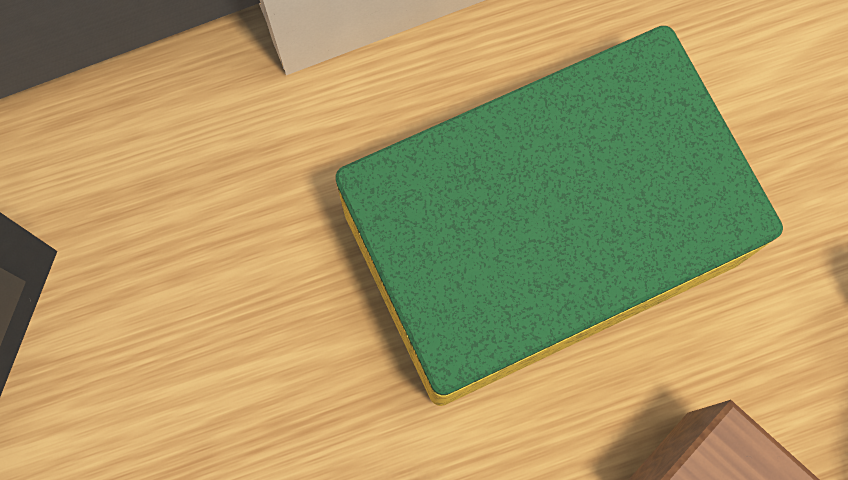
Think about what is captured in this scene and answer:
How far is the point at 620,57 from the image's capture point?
0.298m

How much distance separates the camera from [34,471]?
0.311 metres

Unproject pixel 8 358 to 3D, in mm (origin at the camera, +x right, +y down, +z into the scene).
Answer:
(-85, 24, 221)

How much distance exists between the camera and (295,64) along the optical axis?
33.3 centimetres

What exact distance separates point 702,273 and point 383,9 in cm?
12.1

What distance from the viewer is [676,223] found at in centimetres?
28.8

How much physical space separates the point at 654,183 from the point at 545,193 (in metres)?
0.030

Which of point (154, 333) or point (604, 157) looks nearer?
point (604, 157)

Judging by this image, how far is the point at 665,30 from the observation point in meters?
0.300

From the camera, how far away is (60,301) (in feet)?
1.059

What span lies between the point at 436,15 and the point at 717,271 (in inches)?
4.64

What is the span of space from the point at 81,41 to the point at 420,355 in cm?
13.4

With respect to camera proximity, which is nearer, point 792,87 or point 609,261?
point 609,261

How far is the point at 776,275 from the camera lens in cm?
32.6

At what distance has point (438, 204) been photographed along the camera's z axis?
11.35 inches

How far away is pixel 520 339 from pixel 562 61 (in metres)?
0.105

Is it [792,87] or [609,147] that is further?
[792,87]

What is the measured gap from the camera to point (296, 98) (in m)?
0.338

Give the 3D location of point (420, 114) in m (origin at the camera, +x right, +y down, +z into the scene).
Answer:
(-0.001, -0.039, 0.337)

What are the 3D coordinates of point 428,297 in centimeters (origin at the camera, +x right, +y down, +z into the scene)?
(0.1, 1.5, 28.3)

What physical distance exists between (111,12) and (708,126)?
168 millimetres
